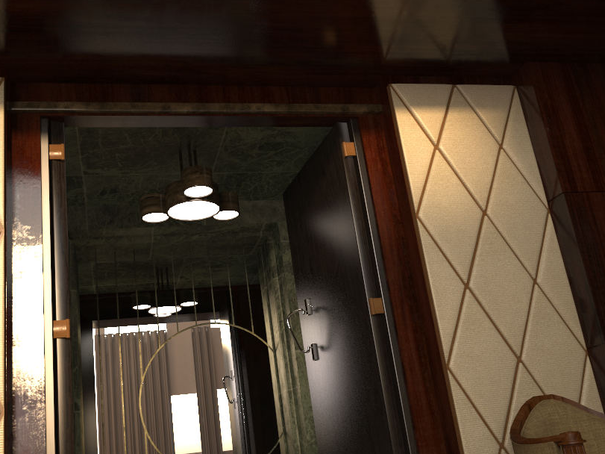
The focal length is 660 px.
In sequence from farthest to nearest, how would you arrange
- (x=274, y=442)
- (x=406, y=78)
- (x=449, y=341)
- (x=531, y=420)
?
(x=274, y=442), (x=406, y=78), (x=449, y=341), (x=531, y=420)

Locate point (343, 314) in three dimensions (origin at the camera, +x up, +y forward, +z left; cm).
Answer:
(-37, 281, -17)

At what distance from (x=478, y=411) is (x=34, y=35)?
2036 mm

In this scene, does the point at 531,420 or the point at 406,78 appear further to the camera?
the point at 406,78

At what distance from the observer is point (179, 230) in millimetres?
4054

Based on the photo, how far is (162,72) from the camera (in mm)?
2568

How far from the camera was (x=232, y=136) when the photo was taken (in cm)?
335

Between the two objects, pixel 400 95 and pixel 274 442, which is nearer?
pixel 400 95

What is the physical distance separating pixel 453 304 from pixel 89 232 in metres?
2.32

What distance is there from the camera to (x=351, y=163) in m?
2.81

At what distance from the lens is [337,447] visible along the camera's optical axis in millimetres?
2877

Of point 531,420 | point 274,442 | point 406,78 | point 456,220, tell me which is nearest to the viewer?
point 531,420

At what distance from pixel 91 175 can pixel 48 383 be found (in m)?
1.62

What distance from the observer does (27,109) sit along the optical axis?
2.44 meters

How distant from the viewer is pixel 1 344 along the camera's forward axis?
6.65 feet

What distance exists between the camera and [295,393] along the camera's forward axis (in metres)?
3.90

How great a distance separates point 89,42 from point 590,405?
88.7 inches

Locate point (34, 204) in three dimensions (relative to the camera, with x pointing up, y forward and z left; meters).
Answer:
(0.08, 2.34, 0.96)

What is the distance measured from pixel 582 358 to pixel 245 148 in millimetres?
1896

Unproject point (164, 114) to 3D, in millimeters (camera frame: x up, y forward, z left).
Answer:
(443, 2606, 545)

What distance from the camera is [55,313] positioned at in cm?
226

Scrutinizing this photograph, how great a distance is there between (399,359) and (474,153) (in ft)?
2.97

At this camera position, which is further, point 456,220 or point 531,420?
point 456,220
